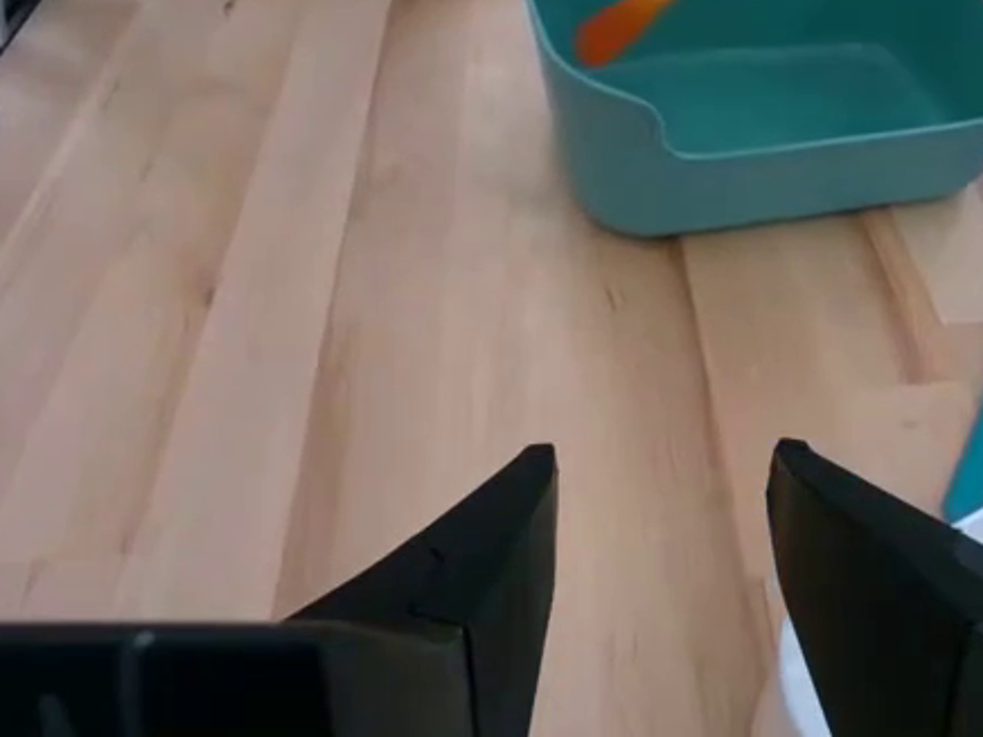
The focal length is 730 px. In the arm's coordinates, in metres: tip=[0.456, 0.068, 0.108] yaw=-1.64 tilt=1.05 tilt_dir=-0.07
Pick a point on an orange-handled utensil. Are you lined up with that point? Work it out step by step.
Orange-handled utensil: at (618, 23)
Going straight down, the gripper lands at: (639, 679)
Error right in the picture ≈ -0.003 m
Error up in the picture ≈ 0.271 m
Picture right, in the arm's axes = (cos(yaw), sin(yaw)) = (cos(-1.64), sin(-1.64)) = (-0.069, -0.998)
Picture up, in the arm's axes = (-sin(yaw), cos(yaw)) = (0.998, -0.069)
Move = error right · picture right + error up · picture up = -0.003 · (-0.069, -0.998) + 0.271 · (0.998, -0.069) = (0.271, -0.016) m
New position = tip + move = (0.456, 0.068) + (0.271, -0.016) = (0.727, 0.052) m
Distance to move = √(0.271² + (-0.016)²) = 0.271 m
Lined up (within 0.02 m)? 0.271 ≥ 0.02, so no
